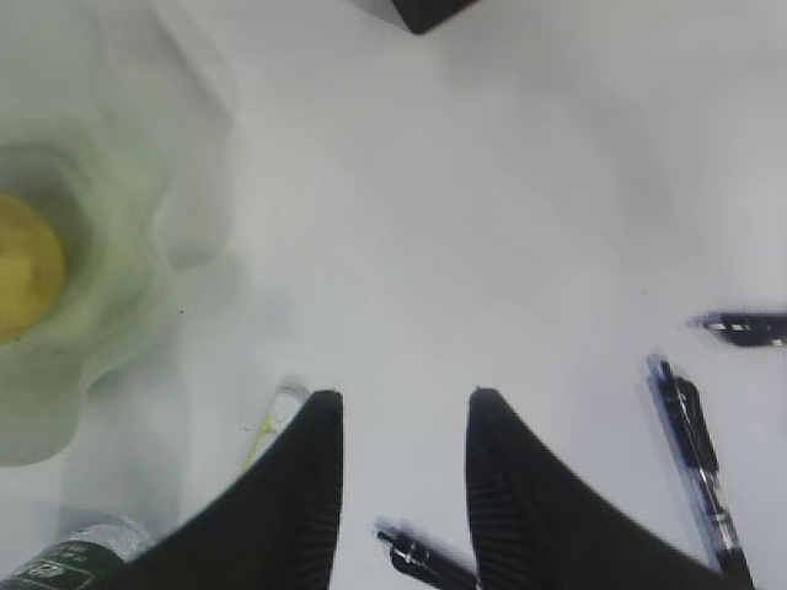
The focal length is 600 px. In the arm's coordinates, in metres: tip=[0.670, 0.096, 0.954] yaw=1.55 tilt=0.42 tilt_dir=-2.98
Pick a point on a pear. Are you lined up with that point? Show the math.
Pear: pixel (25, 266)
Spot straight below the gripper: (429, 356)
Gap right in the image ≈ -0.176 m
Gap up in the image ≈ 0.040 m
Image right, in the arm's axes = (cos(yaw), sin(yaw)) = (cos(1.55), sin(1.55)) = (0.021, 1.000)
Image up, in the arm's axes = (-sin(yaw), cos(yaw)) = (-1.000, 0.021)
Move = gap right · image right + gap up · image up = -0.176 · (0.021, 1.000) + 0.040 · (-1.000, 0.021) = (-0.044, -0.175) m
New position = tip + move = (0.670, 0.096) + (-0.044, -0.175) = (0.626, -0.079) m
Length of the move = √((-0.044)² + (-0.175)²) = 0.180 m
Lined up (within 0.02 m)? 0.180 ≥ 0.02, so no
